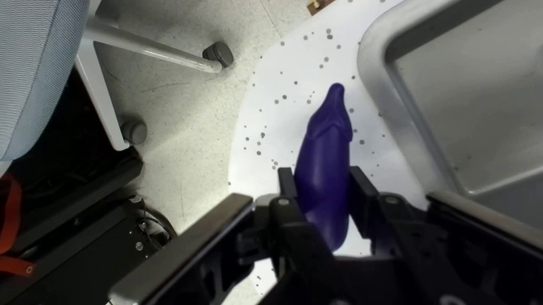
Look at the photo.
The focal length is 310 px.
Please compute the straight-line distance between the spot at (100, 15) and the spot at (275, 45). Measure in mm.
about 826 mm
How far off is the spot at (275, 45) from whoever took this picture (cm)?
about 20 cm
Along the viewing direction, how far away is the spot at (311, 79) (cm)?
about 20 cm
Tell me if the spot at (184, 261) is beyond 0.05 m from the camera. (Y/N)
Y
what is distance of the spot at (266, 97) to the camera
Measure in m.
about 0.21 m
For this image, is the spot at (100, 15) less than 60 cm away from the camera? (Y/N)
N
